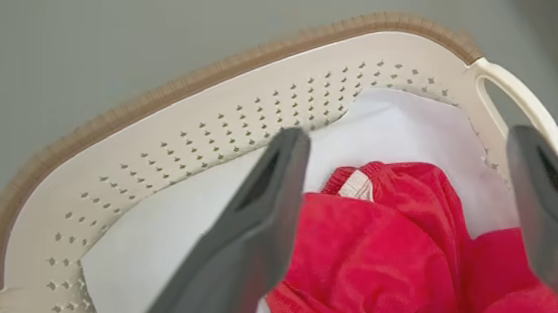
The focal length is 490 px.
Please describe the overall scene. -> A cream-coloured basket with small holes in its side and a brown rim stands on a plain grey surface. Inside it are a white sheet-like material and a soft red fabric item with a small pale tag. Two dark grey gripper fingers extend over the basket from the camera's side.
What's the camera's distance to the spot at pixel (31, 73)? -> about 457 millimeters
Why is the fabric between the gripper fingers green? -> The fabric between the gripper fingers is not green; it is red.
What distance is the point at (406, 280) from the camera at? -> about 302 millimeters
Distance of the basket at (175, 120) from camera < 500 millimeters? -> yes
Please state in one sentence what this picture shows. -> The picture shows a pale perforated basket holding red fabric and a white lining or cloth, with two dark gripper fingers in the foreground.
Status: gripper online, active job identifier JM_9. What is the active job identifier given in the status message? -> The active job identifier is JM_9.
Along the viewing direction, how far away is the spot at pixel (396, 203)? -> about 313 millimeters
